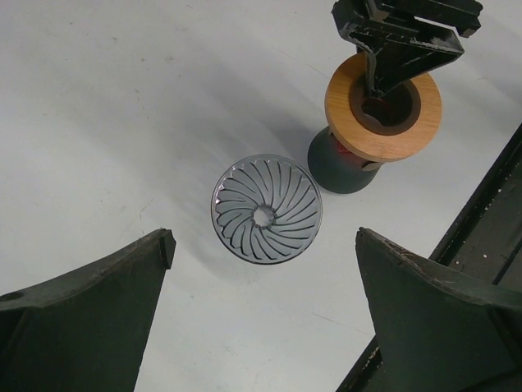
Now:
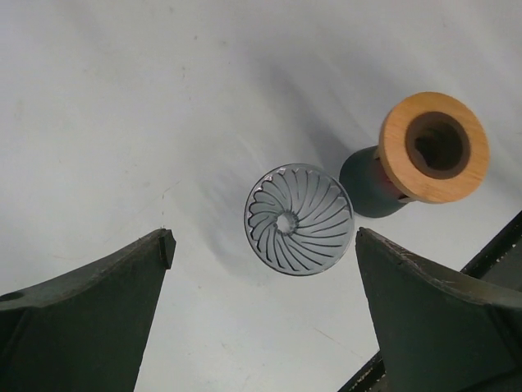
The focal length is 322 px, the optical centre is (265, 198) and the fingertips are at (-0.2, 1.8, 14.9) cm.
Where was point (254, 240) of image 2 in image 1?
[227, 238]
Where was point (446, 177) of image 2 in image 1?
[400, 131]
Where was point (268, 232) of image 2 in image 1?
[244, 229]
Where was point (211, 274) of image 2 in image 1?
[201, 282]
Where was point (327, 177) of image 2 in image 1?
[287, 162]
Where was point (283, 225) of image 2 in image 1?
[262, 219]
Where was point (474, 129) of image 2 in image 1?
[420, 78]
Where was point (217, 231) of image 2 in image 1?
[199, 239]
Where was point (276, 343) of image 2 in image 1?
[277, 336]
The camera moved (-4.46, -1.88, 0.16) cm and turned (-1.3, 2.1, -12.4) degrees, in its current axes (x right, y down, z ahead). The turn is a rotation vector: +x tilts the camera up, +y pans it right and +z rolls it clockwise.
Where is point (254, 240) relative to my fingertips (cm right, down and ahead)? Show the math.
In image 1: (227, 238)
Lens distortion: small
Without the rotation = (227, 238) rotated by (1.3, -2.1, 12.4) degrees = (208, 220)
Disparity in x = 208 - 254 = -46 px
Pixels from centre = 208 - 265 = -57 px
Depth = (focal length * move right - pixels from centre * move ahead) / disparity = (322 * (-4.46) - (-57) * 0.16) / (-46) = (-1436.12 - (-9.12)) / (-46) = -1427 / (-46) = 31.0 cm
Right of the camera = (x - centre x) * depth / focal length = (254 - 265) * 31.0 / 322 = -1.1 cm
Down from the camera = (y - centre y) * depth / focal length = (240 - 198) * 31.0 / 322 = 4.0 cm
Offset = (right, down, depth) - fingertips = (-1.1, 4.0, 31.0) - (-0.2, 1.8, 14.9) = (-0.9, 2.2, 16.1) cm
Is that point where the fingertips would close? no
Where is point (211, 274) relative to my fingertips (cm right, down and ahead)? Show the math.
In image 1: (201, 282)
Lens distortion: small
Without the rotation = (201, 282) rotated by (1.3, -2.1, 12.4) degrees = (173, 258)
Disparity in x = 173 - 211 = -38 px
Pixels from centre = 173 - 265 = -92 px
Depth = (focal length * move right - pixels from centre * move ahead) / disparity = (322 * (-4.46) - (-92) * 0.16) / (-38) = (-1436.12 - (-14.72)) / (-38) = -1421.4 / (-38) = 37.4 cm
Right of the camera = (x - centre x) * depth / focal length = (211 - 265) * 37.4 / 322 = -6.3 cm
Down from the camera = (y - centre y) * depth / focal length = (274 - 198) * 37.4 / 322 = 8.8 cm
Offset = (right, down, depth) - fingertips = (-6.3, 8.8, 37.4) - (-0.2, 1.8, 14.9) = (-6.1, 7.0, 22.5) cm
Is that point where the fingertips would close? no
